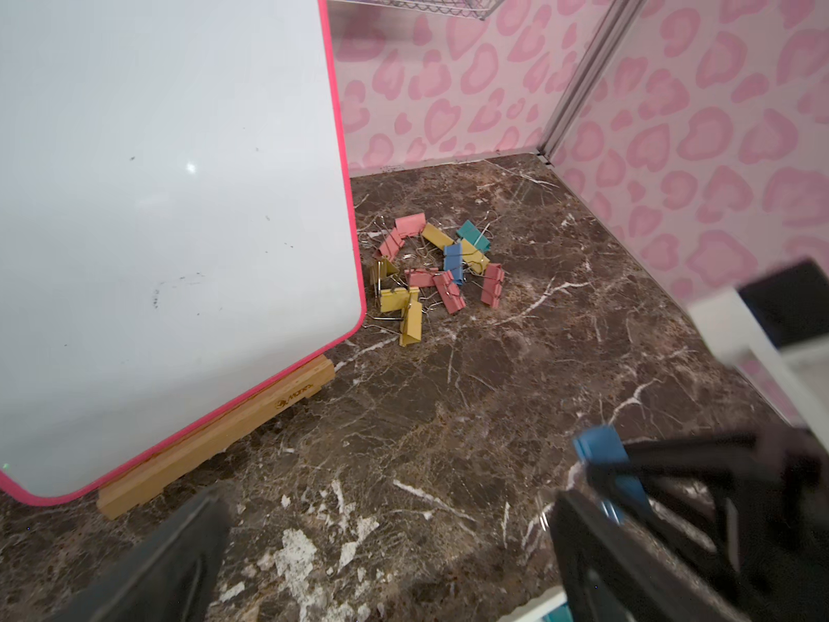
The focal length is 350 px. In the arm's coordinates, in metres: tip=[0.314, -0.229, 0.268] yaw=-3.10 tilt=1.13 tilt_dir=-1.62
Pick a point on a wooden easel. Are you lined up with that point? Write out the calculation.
Wooden easel: pixel (143, 482)
Where the gripper would land, going straight down: (333, 567)
Gap right in the picture ≈ -0.142 m
Gap up in the picture ≈ 0.042 m
Picture right, in the arm's axes = (cos(yaw), sin(yaw)) = (cos(-3.10), sin(-3.10)) = (-0.999, -0.042)
Picture up, in the arm's axes = (-sin(yaw), cos(yaw)) = (0.042, -0.999)
Move = gap right · picture right + gap up · picture up = -0.142 · (-0.999, -0.042) + 0.042 · (0.042, -0.999) = (0.144, -0.036) m
New position = tip + move = (0.314, -0.229) + (0.144, -0.036) = (0.458, -0.265) m
Length of the move = √(0.144² + (-0.036)²) = 0.148 m
Lined up (within 0.02 m)? 0.148 ≥ 0.02, so no
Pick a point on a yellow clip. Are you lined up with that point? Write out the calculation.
Yellow clip: pixel (433, 234)
Where the gripper would land, going straight down: (333, 567)
Gap right in the picture ≈ 0.109 m
Gap up in the picture ≈ 0.372 m
Picture right, in the arm's axes = (cos(yaw), sin(yaw)) = (cos(-3.10), sin(-3.10)) = (-0.999, -0.042)
Picture up, in the arm's axes = (-sin(yaw), cos(yaw)) = (0.042, -0.999)
Move = gap right · picture right + gap up · picture up = 0.109 · (-0.999, -0.042) + 0.372 · (0.042, -0.999) = (-0.093, -0.376) m
New position = tip + move = (0.314, -0.229) + (-0.093, -0.376) = (0.221, -0.605) m
Length of the move = √((-0.093)² + (-0.376)²) = 0.387 m
Lined up (within 0.02 m)? 0.387 ≥ 0.02, so no
